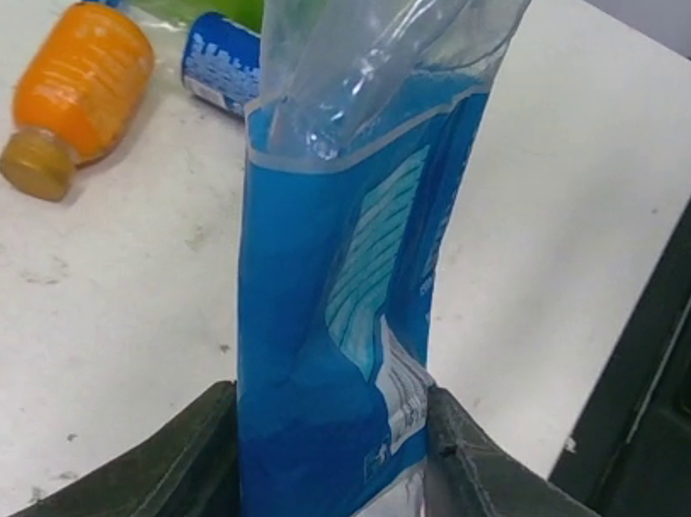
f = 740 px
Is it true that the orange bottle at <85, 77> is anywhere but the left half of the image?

No

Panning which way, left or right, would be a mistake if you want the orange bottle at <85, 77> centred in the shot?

Right

